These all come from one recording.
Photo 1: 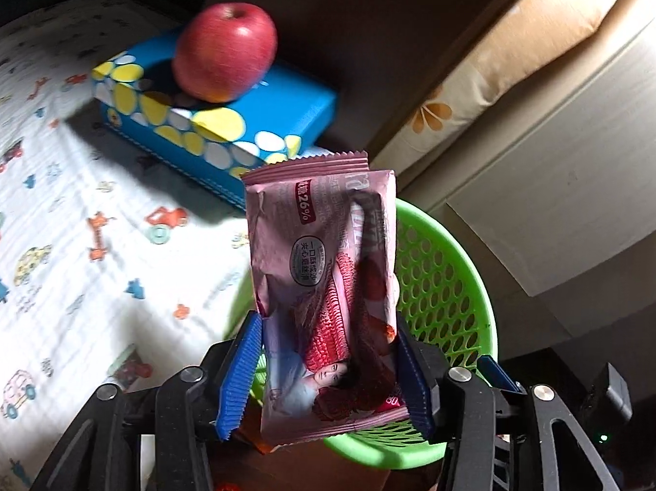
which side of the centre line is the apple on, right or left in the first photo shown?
Left.
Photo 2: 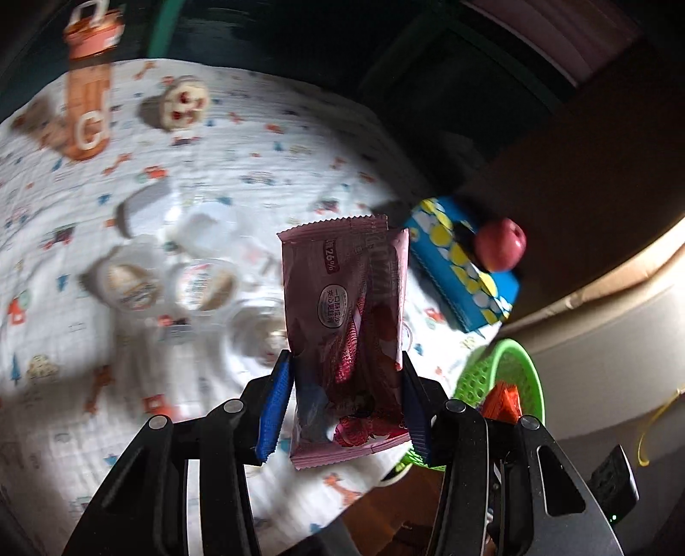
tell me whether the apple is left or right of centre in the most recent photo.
Right.
